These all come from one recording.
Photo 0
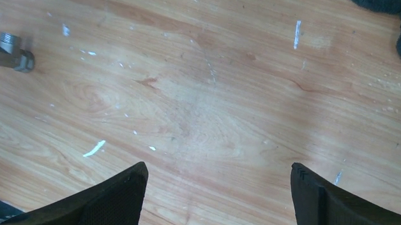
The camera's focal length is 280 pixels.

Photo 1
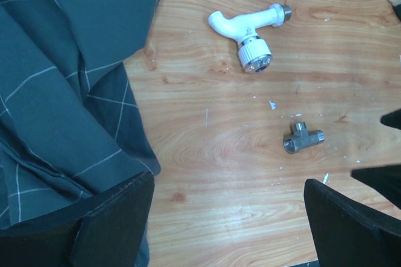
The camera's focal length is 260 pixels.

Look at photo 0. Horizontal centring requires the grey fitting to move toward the right.
